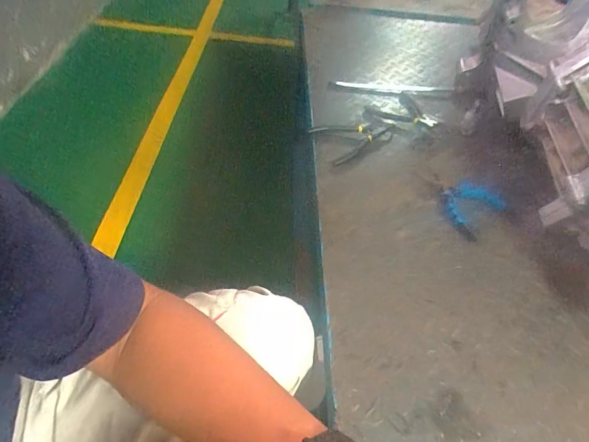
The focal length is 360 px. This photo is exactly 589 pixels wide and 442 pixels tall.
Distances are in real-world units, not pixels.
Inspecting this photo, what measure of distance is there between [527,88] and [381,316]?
0.42 meters

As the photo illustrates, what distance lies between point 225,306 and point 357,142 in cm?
37.6

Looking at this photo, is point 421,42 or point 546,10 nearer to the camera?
point 546,10

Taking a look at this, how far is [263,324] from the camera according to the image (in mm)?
381

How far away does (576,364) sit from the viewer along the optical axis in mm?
386

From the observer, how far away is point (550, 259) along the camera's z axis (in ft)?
1.54

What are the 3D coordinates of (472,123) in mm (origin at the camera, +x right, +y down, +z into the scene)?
(332, -181, 649)

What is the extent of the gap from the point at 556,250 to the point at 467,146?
0.23 metres

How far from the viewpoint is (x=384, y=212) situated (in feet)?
1.69

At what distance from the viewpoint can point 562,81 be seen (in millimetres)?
469

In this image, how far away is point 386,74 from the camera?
0.73 m

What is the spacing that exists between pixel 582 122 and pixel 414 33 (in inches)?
19.98

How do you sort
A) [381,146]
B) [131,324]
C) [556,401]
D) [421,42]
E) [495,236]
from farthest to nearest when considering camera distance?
[421,42] > [381,146] > [495,236] > [556,401] > [131,324]

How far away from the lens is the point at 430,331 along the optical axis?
0.41 meters

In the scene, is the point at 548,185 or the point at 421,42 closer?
the point at 548,185

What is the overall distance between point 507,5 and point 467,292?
468mm

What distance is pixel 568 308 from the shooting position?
426 mm

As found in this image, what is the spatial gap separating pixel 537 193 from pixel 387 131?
10.18 inches

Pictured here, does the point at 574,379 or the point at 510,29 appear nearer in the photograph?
the point at 574,379

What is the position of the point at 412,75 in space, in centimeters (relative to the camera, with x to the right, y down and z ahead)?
(26.2, -32.0, 78.3)

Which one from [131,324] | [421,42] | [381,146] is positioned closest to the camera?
[131,324]

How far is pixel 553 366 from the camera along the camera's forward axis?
38.5cm

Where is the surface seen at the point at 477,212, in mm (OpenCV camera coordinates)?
(269, -12, 511)
